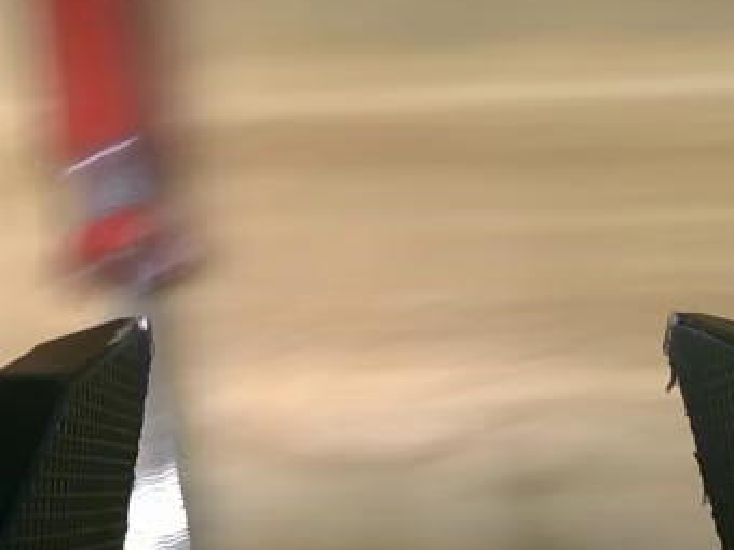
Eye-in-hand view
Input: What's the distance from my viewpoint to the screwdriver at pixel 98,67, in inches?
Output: About 7.0 in
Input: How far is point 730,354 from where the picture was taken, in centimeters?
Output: About 9.0 cm
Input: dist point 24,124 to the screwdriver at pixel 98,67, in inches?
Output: About 0.9 in
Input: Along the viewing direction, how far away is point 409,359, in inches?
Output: About 6.5 in
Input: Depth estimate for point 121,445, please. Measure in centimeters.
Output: About 9.2 cm
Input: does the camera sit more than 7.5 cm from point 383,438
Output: Yes
